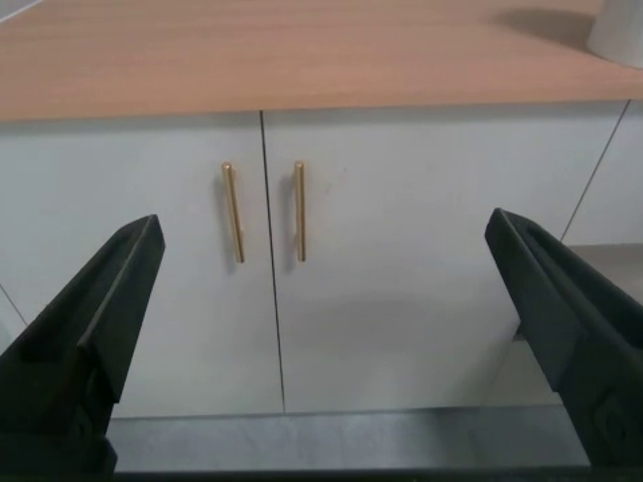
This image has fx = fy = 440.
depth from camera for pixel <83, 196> I'd estimate 0.489 metres.
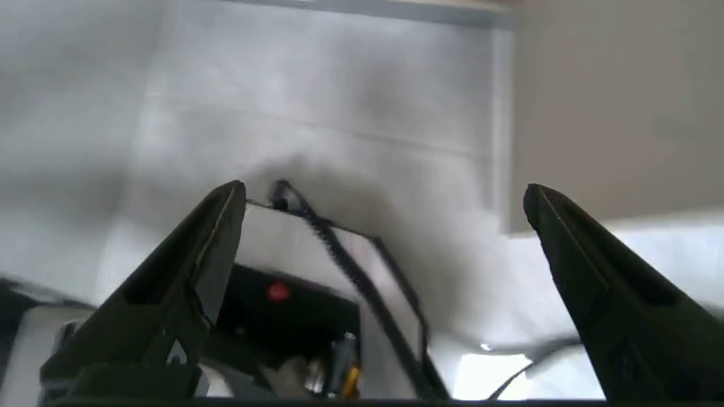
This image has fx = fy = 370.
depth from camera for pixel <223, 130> I'd estimate 0.892 metres.
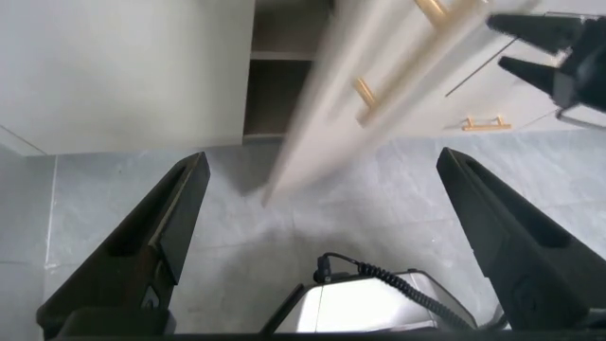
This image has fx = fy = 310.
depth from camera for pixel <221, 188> I'd estimate 0.773 metres.
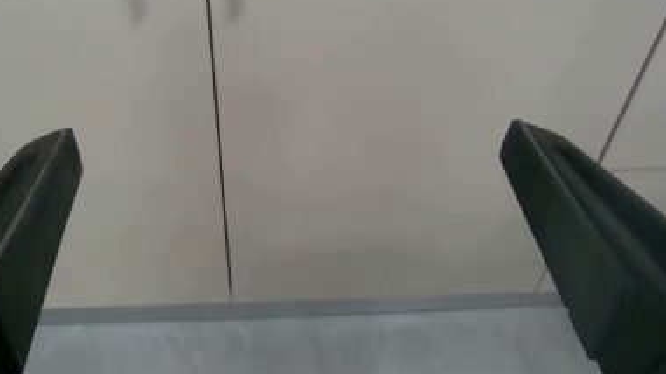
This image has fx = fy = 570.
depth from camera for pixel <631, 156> I'd estimate 0.655 metres.
